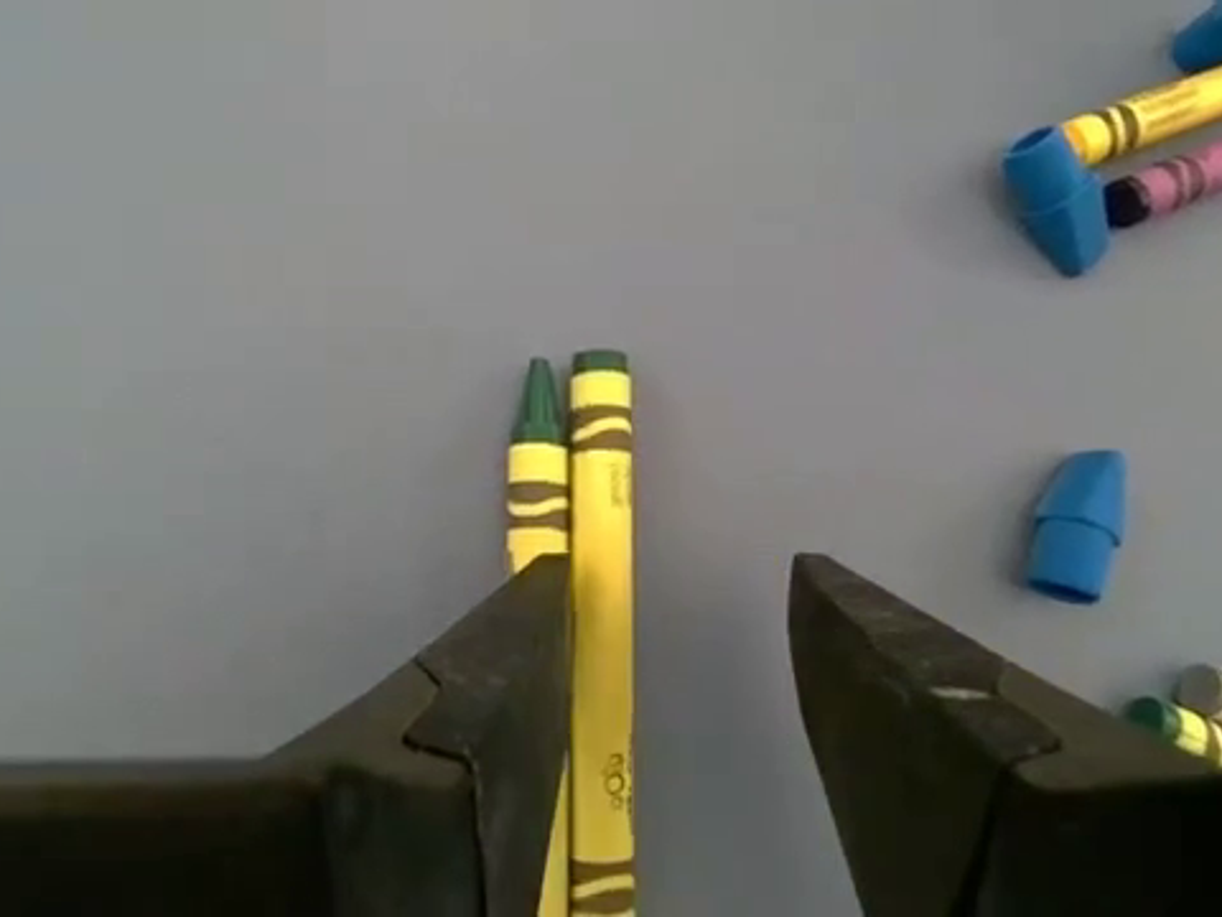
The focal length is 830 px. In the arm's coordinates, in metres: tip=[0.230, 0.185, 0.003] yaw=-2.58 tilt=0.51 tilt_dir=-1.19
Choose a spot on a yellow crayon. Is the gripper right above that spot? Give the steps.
Yellow crayon: pixel (602, 385)
Going straight down, the gripper lands at: (669, 592)
Gap right in the picture: about -0.011 m
Gap up in the picture: about 0.029 m
Picture right, in the arm's axes = (cos(yaw), sin(yaw)) = (cos(-2.58), sin(-2.58)) = (-0.846, -0.533)
Picture up, in the arm's axes = (-sin(yaw), cos(yaw)) = (0.533, -0.846)
Move = gap right * picture right + gap up * picture up = -0.011 * (-0.846, -0.533) + 0.029 * (0.533, -0.846) = (0.025, -0.019) m
Goal = tip + move = (0.230, 0.185) + (0.025, -0.019) = (0.255, 0.166) m
Distance to move = sqrt(0.025^2 + (-0.019)^2) = 0.031 m
Lined up (within 0.02 m)? 0.031 >= 0.02, so no
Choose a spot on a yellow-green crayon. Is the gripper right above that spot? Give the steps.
Yellow-green crayon: pixel (540, 462)
Going straight down, the gripper lands at: (669, 592)
Gap right in the picture: about -0.019 m
Gap up in the picture: about 0.018 m
Picture right, in the arm's axes = (cos(yaw), sin(yaw)) = (cos(-2.58), sin(-2.58)) = (-0.846, -0.533)
Picture up, in the arm's axes = (-sin(yaw), cos(yaw)) = (0.533, -0.846)
Move = gap right * picture right + gap up * picture up = -0.019 * (-0.846, -0.533) + 0.018 * (0.533, -0.846) = (0.026, -0.005) m
Goal = tip + move = (0.230, 0.185) + (0.026, -0.005) = (0.256, 0.180) m
Distance to move = sqrt(0.026^2 + (-0.005)^2) = 0.026 m
Lined up (within 0.02 m)? 0.026 >= 0.02, so no
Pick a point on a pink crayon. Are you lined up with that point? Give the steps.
Pink crayon: pixel (1190, 177)
Going straight down, the gripper lands at: (669, 592)
Gap right in the picture: about 0.090 m
Gap up in the picture: about 0.070 m
Picture right, in the arm's axes = (cos(yaw), sin(yaw)) = (cos(-2.58), sin(-2.58)) = (-0.846, -0.533)
Picture up, in the arm's axes = (-sin(yaw), cos(yaw)) = (0.533, -0.846)
Move = gap right * picture right + gap up * picture up = 0.090 * (-0.846, -0.533) + 0.070 * (0.533, -0.846) = (-0.039, -0.107) m
Goal = tip + move = (0.230, 0.185) + (-0.039, -0.107) = (0.191, 0.078) m
Distance to move = sqrt((-0.039)^2 + (-0.107)^2) = 0.114 m
Lined up (within 0.02 m)? 0.114 >= 0.02, so no
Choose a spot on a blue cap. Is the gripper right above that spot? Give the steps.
Blue cap: pixel (1073, 543)
Going straight down, the gripper lands at: (669, 592)
Gap right in the picture: about 0.061 m
Gap up in the picture: about 0.007 m
Picture right, in the arm's axes = (cos(yaw), sin(yaw)) = (cos(-2.58), sin(-2.58)) = (-0.846, -0.533)
Picture up, in the arm's axes = (-sin(yaw), cos(yaw)) = (0.533, -0.846)
Move = gap right * picture right + gap up * picture up = 0.061 * (-0.846, -0.533) + 0.007 * (0.533, -0.846) = (-0.048, -0.038) m
Goal = tip + move = (0.230, 0.185) + (-0.048, -0.038) = (0.182, 0.147) m
Distance to move = sqrt((-0.048)^2 + (-0.038)^2) = 0.061 m
Lined up (within 0.02 m)? 0.061 >= 0.02, so no
